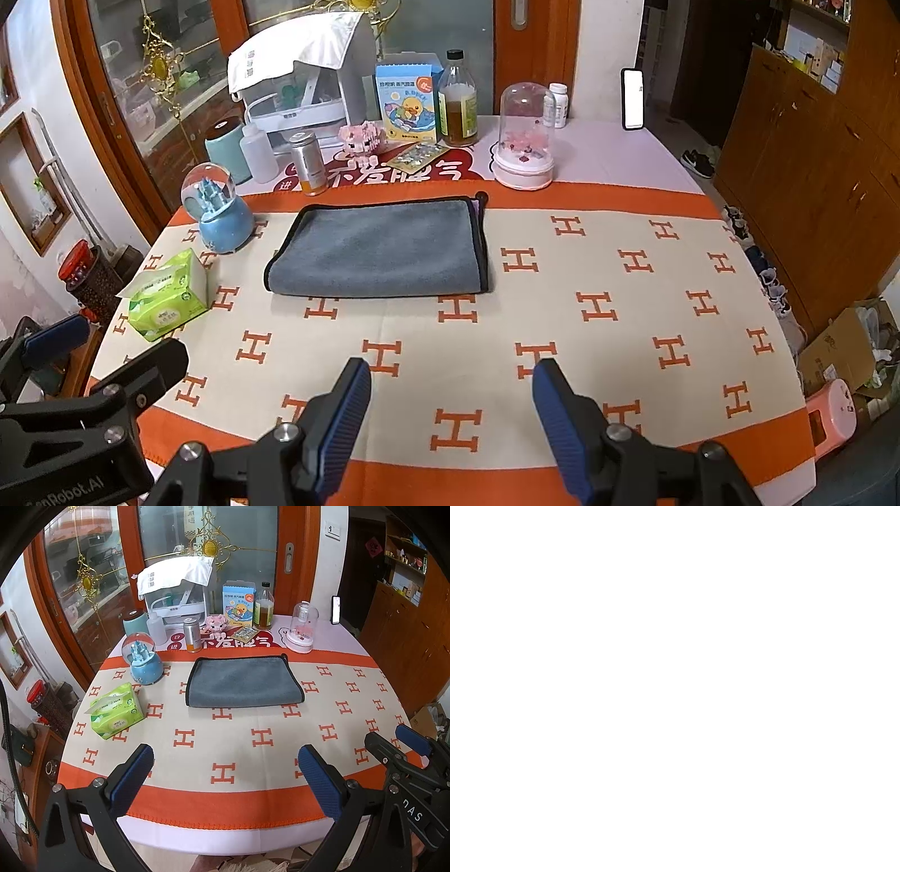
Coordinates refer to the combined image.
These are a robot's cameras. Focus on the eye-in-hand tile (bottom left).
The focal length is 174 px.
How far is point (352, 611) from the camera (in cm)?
209.5
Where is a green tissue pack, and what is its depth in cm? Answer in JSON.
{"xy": [116, 710], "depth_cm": 35.2}
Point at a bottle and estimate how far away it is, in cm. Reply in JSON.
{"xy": [264, 607], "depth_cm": 57.6}
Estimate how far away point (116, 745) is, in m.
0.357
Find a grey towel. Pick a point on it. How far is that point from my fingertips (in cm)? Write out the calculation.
Where the fingertips would meet: at (223, 741), depth ≈ 13.1 cm
Grey towel: at (244, 681), depth ≈ 45.7 cm
Ahead = object depth - fingertip depth = 45.7 - 13.1 = 32.6 cm
Right of the fingertips ≈ 5.5 cm
Down from the fingertips ≈ -7.4 cm
Straight-line distance = √(ahead² + right² + down²) = √(32.6² + 5.5² + (-7.4)²) = 33.9 cm
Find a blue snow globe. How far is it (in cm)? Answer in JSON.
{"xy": [143, 662], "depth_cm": 43.3}
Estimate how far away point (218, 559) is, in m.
0.583
